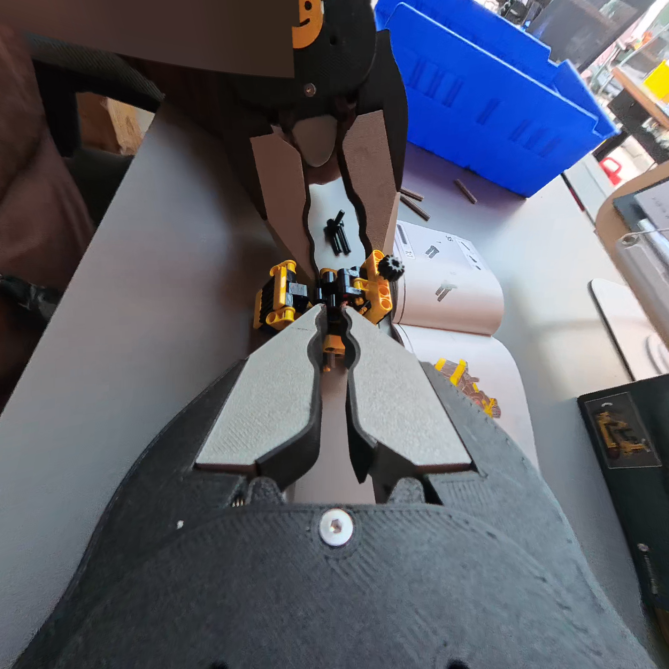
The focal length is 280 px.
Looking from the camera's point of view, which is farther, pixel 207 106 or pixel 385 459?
pixel 207 106

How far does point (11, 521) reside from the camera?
4.31 inches

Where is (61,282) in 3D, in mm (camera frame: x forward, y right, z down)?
(221, -215, -41)

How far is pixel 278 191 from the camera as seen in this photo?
0.154 metres

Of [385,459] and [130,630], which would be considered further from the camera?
[385,459]

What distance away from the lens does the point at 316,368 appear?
0.095 meters

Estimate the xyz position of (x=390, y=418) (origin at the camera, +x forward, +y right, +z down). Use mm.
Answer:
(75, 15, 23)

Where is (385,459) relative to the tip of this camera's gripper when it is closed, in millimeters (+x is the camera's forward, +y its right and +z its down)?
(-86, 13, 44)

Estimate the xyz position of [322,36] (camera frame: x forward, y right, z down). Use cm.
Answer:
(13.3, -0.6, -14.2)

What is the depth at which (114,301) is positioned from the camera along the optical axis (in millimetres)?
159

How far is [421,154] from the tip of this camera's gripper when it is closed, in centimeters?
32.0

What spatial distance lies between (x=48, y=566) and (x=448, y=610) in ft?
0.494

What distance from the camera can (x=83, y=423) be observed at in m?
0.130

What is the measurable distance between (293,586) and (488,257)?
0.338 m

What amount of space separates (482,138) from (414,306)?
27.5 centimetres

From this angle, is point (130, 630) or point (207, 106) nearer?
point (130, 630)

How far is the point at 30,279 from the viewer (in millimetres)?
197

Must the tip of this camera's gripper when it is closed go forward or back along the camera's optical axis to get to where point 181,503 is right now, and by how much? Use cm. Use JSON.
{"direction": "back", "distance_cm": 9.6}

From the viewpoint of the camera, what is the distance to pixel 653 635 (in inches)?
6.95

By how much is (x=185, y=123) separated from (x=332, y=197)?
139mm

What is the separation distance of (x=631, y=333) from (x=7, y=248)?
57.8 cm

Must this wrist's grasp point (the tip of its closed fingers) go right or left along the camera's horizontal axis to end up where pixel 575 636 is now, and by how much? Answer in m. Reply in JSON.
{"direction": "right", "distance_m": 0.034}

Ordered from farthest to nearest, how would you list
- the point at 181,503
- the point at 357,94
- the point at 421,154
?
1. the point at 421,154
2. the point at 357,94
3. the point at 181,503

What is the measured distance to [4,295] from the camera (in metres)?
0.177

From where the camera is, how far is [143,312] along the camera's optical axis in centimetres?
16.1

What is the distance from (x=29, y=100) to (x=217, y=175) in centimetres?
12.9

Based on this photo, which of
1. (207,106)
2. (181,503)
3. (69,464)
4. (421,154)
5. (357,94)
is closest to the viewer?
(181,503)
